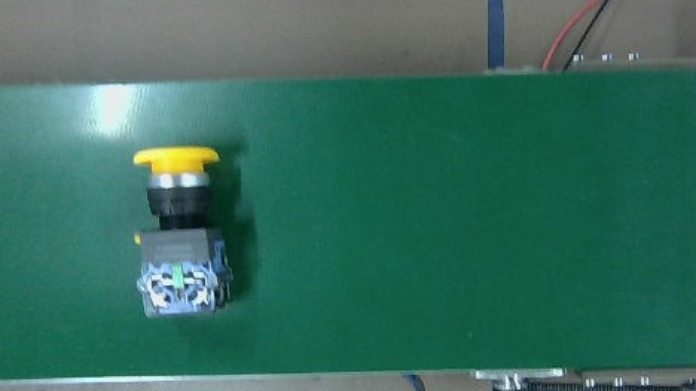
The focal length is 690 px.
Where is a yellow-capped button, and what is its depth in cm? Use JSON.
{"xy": [177, 159], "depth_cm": 34.1}
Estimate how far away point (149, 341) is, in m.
0.353
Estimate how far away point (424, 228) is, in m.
0.355
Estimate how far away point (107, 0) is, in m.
0.425
